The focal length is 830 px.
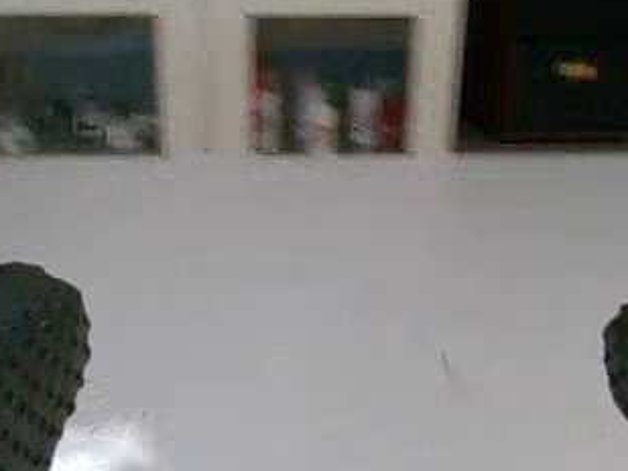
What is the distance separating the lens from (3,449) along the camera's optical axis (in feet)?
0.253

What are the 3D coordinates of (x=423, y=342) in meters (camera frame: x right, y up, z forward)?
(0.055, -0.053, 0.414)

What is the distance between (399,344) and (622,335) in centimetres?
30.9

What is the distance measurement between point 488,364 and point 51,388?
1.076 ft

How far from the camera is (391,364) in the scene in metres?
0.393

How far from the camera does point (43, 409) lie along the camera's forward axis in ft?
0.288

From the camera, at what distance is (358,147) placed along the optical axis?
1.221m

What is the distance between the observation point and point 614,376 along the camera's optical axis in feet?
0.356

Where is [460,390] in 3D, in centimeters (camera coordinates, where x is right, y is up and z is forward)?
(6.5, -6.9, 36.9)

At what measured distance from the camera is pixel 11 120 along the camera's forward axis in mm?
1122

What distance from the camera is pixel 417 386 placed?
1.222 ft

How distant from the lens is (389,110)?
120.1 centimetres

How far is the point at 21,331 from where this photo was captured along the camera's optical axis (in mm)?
80

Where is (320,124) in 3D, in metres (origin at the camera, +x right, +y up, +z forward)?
(0.009, 0.161, 1.200)
